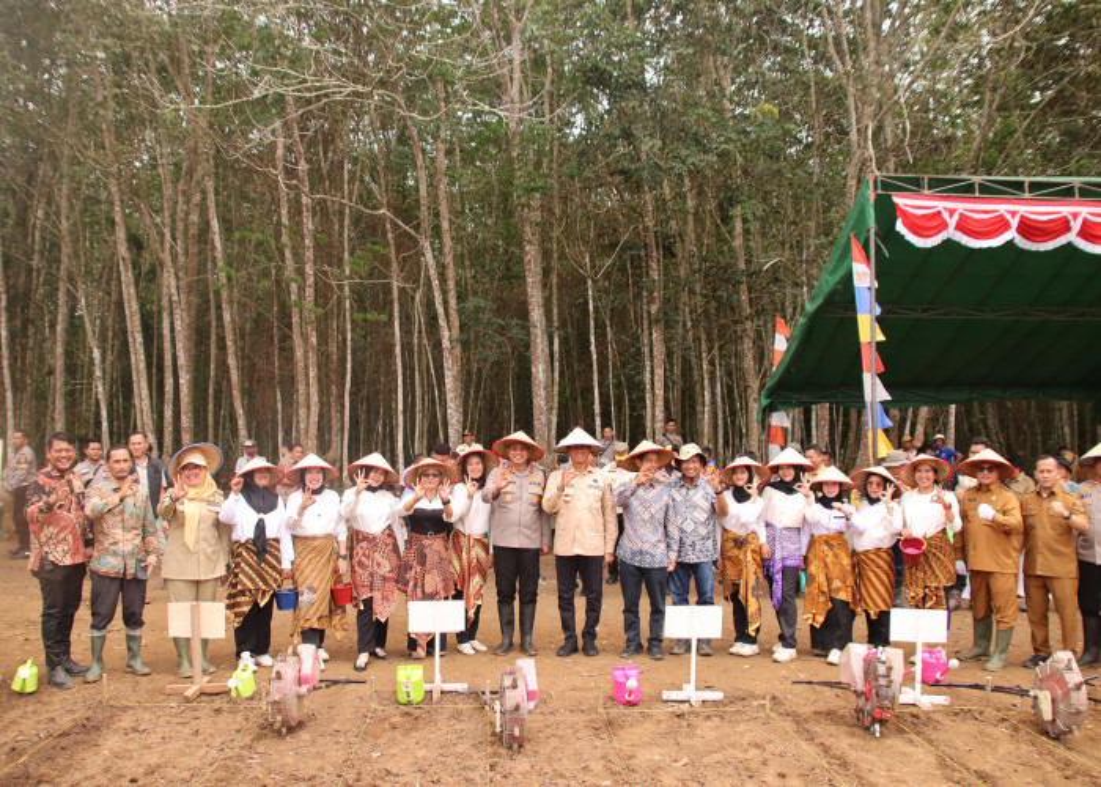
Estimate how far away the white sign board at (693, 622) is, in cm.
459.0
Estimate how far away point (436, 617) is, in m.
4.68
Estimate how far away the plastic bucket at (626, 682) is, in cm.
443.8
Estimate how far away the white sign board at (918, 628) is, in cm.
454.7
